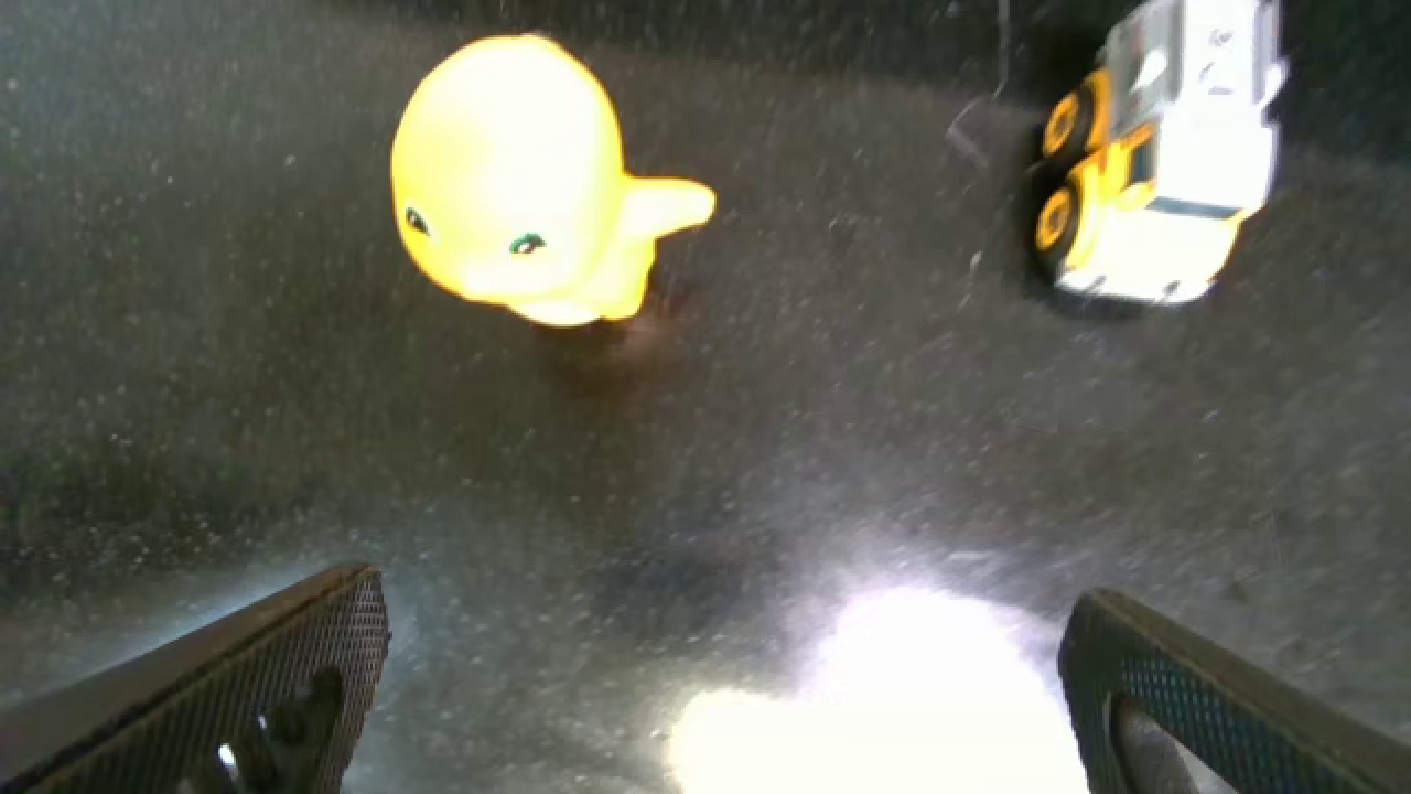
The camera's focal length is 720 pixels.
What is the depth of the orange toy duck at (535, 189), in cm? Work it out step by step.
Actual size ≈ 6.6 cm
Opposite edges: (441, 288), (614, 108)
Apparent size = √((614 − 441)² + (288 − 108)²) = 250 px
Depth = focal length × actual size ÷ apparent size = 720 × 6.6 ÷ 250 = 19.0 cm
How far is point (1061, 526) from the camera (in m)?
0.285
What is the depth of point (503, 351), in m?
0.298
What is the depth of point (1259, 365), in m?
0.294
